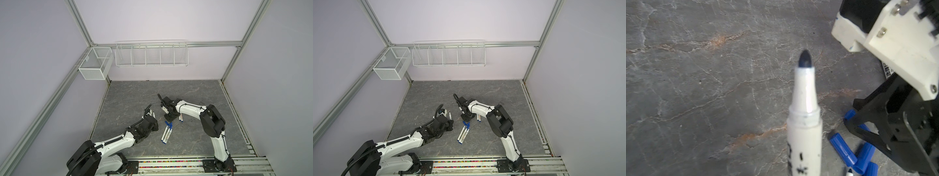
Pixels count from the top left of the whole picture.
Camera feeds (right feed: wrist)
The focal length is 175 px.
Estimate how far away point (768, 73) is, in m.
0.195
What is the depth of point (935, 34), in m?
0.115
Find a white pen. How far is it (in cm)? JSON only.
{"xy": [805, 131], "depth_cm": 6.1}
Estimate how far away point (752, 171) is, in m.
0.161
